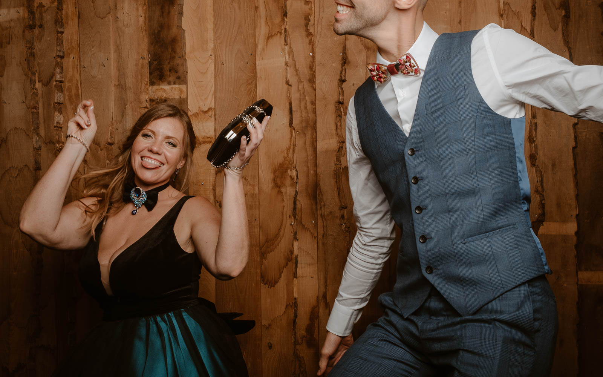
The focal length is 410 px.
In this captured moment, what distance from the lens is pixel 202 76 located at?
1960 millimetres

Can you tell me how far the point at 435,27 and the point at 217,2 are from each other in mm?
1019

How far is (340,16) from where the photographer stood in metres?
1.30

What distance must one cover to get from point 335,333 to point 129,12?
1784 millimetres

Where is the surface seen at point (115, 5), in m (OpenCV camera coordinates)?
(-0.92, -0.91, 2.04)

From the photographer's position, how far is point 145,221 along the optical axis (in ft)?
4.94

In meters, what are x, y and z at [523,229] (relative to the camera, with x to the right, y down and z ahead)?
(0.55, 0.10, 1.01)

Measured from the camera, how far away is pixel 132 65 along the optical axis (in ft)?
6.63

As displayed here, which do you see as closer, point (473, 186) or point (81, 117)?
point (473, 186)

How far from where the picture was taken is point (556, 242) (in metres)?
1.72

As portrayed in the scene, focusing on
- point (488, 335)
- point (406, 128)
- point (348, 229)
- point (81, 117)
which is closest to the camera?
point (488, 335)

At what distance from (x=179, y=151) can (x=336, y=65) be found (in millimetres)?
800

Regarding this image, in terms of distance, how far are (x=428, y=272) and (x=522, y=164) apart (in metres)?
0.37

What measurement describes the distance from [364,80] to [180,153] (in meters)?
0.86

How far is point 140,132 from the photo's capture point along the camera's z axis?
1.64 m

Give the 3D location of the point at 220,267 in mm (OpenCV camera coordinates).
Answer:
(-265, 257, 1340)

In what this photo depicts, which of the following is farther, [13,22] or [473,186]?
[13,22]

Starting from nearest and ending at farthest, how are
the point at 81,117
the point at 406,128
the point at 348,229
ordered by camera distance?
the point at 406,128 → the point at 81,117 → the point at 348,229

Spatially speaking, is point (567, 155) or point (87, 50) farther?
point (87, 50)

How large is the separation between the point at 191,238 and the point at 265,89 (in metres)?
0.81

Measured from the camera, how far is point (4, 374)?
203 centimetres

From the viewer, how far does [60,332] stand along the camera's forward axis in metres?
2.01

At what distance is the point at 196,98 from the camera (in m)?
1.96
